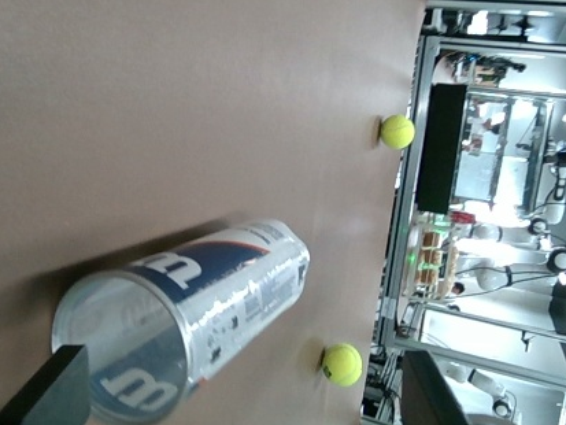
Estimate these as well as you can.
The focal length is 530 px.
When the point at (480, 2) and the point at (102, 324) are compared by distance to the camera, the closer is the point at (102, 324).
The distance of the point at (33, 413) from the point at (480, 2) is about 1409 millimeters.
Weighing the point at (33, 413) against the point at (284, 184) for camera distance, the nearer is the point at (33, 413).
